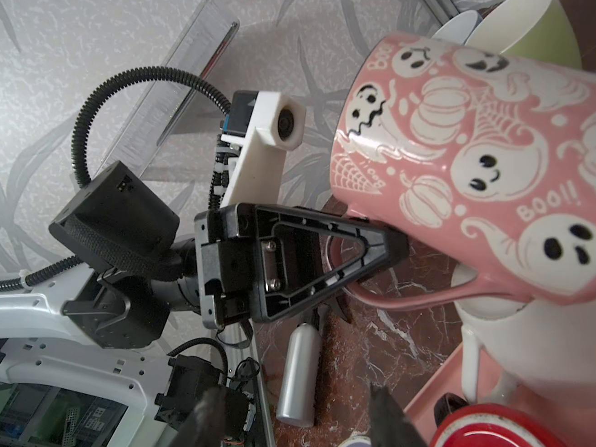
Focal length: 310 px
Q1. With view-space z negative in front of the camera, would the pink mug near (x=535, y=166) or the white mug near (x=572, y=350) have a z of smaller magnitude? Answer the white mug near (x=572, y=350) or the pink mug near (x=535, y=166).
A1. the pink mug

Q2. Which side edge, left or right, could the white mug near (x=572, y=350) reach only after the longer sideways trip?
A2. left

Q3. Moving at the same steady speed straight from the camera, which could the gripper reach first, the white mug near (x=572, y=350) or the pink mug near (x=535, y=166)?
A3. the pink mug

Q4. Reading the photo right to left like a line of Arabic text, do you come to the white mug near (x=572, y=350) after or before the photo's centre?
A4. before

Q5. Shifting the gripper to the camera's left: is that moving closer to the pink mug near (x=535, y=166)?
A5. no

